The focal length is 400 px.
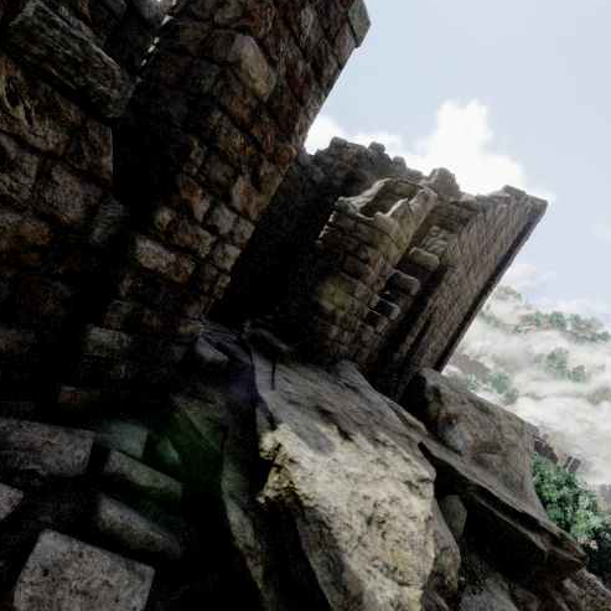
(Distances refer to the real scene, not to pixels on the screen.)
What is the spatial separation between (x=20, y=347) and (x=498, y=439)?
14183 mm

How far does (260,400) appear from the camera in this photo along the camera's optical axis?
5.10m

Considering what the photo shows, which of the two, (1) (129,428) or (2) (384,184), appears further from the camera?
(2) (384,184)

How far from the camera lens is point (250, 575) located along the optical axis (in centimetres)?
296

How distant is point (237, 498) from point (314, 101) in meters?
4.28

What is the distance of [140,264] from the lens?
3.76 m

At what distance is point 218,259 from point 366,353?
741cm

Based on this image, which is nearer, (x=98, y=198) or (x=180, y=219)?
(x=98, y=198)

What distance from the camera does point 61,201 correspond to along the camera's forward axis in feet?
10.9

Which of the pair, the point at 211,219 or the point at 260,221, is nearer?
the point at 211,219

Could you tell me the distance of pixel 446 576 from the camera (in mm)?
7120

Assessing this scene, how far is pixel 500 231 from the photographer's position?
1714cm

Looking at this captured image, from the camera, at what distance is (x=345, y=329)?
8.29 m

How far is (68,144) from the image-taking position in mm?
3185

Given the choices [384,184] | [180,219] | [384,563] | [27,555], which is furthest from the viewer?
[384,184]

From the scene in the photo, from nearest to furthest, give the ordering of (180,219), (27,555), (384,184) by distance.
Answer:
(27,555) → (180,219) → (384,184)

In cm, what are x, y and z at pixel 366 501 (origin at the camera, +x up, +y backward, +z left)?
(-208, -407, -64)

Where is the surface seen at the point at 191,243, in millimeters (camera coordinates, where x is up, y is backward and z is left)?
(630, -4154, 1186)

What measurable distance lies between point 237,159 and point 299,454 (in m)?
3.10

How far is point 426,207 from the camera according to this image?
28.0 ft

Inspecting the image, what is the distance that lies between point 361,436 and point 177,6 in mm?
5594

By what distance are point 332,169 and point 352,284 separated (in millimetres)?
8593

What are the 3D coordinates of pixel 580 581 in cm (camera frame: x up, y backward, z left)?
(-1600, -2208, -1589)
